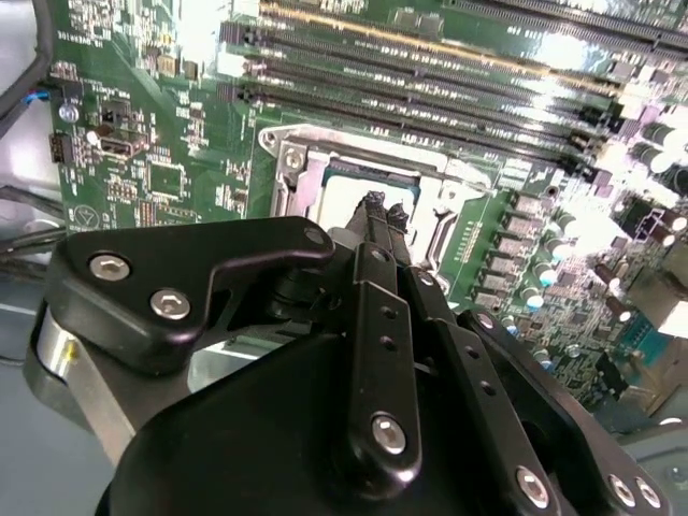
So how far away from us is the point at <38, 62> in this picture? ~157 mm
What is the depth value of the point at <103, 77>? ~175 mm
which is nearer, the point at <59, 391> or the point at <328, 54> the point at <59, 391>
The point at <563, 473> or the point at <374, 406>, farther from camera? the point at <563, 473>
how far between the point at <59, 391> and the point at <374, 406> ~58 mm
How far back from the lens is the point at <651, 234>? ~189 mm
